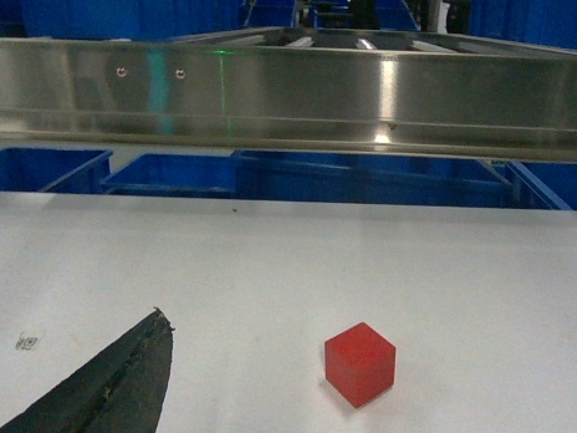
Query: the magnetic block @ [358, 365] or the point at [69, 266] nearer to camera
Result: the magnetic block @ [358, 365]
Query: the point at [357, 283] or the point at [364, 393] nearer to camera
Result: the point at [364, 393]
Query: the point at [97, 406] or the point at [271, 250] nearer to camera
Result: the point at [97, 406]
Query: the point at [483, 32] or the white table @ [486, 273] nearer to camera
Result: the white table @ [486, 273]
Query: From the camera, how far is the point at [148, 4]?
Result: 0.942 m
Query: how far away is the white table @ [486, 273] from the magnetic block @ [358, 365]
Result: 0.205 m
